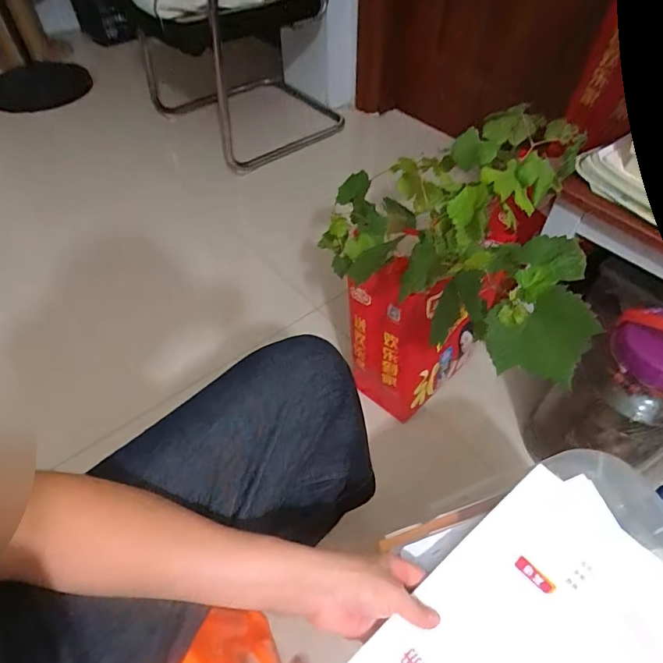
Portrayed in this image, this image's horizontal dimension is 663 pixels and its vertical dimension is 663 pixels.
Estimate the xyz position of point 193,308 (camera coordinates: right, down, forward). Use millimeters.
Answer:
(-420, -70, 1395)

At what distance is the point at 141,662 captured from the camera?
357mm

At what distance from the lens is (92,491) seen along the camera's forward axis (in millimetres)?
341

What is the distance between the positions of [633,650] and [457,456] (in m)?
0.472

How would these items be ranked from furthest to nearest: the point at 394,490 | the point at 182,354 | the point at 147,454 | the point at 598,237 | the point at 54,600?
the point at 182,354
the point at 394,490
the point at 598,237
the point at 147,454
the point at 54,600

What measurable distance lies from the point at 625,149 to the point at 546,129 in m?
0.116

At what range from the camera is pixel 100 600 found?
35.3 cm

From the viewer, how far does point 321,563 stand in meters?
0.368

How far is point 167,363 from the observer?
4.680 feet

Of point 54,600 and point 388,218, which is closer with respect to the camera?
point 54,600

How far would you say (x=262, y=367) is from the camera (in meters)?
0.448

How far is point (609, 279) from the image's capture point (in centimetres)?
88.4

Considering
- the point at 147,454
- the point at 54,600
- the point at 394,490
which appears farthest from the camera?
the point at 394,490

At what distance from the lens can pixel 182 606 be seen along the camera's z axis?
38.6cm

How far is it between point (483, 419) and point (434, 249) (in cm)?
43.5

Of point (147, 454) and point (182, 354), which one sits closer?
point (147, 454)

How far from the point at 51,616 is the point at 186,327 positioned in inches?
42.36

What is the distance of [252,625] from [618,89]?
1.116m

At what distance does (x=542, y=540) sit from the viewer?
17.28 inches

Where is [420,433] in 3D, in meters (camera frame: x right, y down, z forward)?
(0.175, 0.201, 0.905)

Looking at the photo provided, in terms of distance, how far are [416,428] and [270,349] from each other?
52.6 centimetres

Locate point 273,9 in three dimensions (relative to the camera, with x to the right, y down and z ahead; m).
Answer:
(-0.128, -0.709, 1.007)

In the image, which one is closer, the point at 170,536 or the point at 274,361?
the point at 170,536
